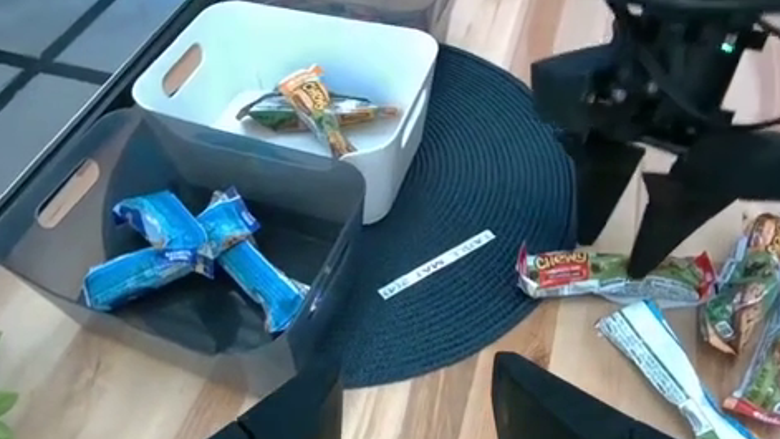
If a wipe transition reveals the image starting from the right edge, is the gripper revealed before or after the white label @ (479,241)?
after
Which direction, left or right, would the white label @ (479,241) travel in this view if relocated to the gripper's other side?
left
